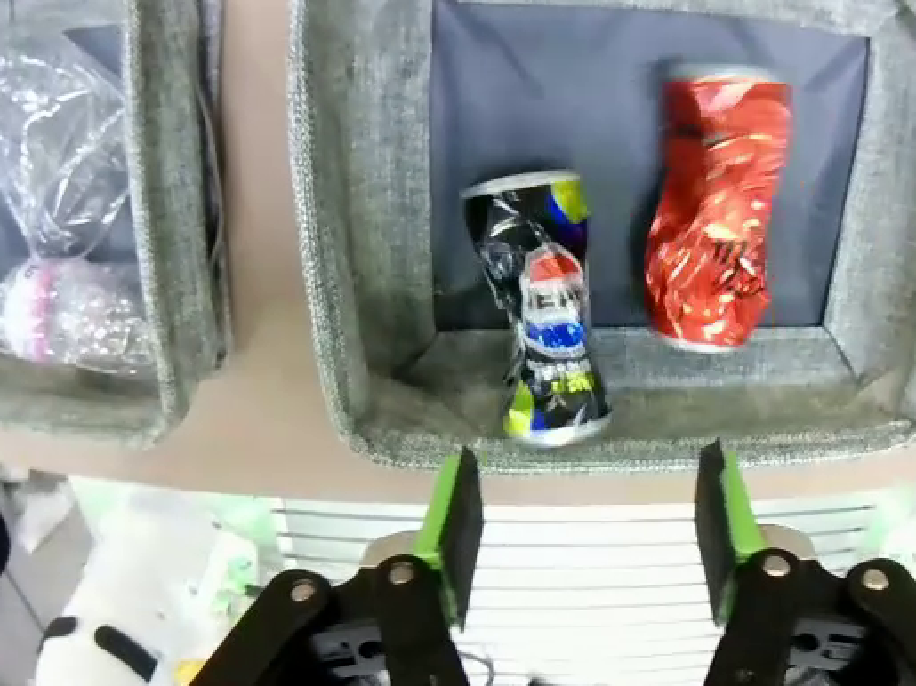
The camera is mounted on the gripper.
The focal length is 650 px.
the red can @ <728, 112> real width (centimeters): 4.8
